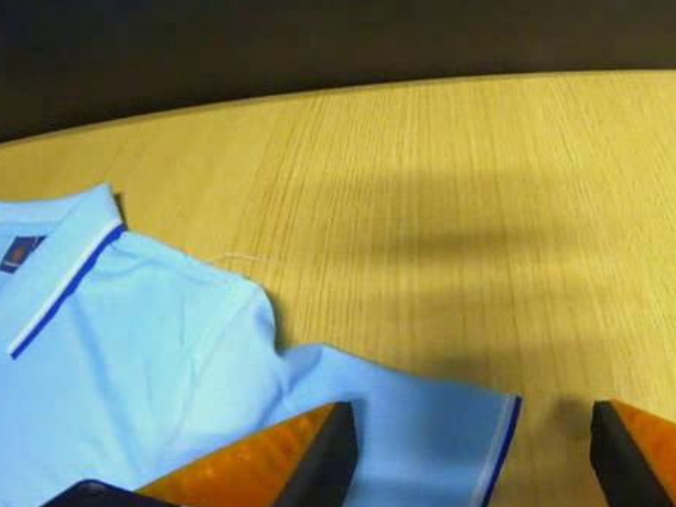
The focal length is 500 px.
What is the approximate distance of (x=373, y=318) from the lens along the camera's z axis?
0.184 meters

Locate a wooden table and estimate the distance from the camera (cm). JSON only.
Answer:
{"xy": [652, 242], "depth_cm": 16.4}

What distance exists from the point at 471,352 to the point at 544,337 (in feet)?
0.087

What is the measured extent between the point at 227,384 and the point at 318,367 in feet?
0.121

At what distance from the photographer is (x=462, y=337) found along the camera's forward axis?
0.168 metres

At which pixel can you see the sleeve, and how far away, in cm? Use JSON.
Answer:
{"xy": [408, 486], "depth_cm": 14.0}

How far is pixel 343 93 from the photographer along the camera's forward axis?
28.7 centimetres

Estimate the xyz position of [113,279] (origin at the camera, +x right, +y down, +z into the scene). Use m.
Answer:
(-0.120, 0.018, 0.240)

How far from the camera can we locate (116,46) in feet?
0.866

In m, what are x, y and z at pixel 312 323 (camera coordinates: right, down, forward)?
(-0.011, 0.031, 0.191)

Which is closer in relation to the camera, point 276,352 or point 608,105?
point 276,352

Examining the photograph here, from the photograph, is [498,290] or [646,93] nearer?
[498,290]

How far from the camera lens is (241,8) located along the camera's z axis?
0.769ft

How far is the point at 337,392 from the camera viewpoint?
0.551ft

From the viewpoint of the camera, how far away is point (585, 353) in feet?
0.487

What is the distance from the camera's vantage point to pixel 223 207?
24.6cm

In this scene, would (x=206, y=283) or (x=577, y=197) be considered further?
(x=206, y=283)

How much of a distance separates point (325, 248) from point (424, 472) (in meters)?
0.112

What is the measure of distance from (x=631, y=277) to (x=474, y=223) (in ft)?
0.229
